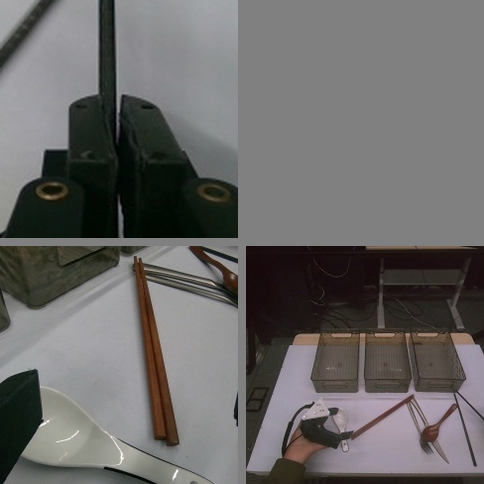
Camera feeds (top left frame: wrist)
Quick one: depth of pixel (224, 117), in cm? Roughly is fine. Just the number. 14
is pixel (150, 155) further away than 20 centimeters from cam No
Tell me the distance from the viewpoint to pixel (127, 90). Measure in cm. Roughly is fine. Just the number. 14
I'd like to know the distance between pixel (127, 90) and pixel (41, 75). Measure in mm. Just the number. 33
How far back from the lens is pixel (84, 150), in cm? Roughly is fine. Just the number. 8
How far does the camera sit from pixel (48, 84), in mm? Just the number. 146
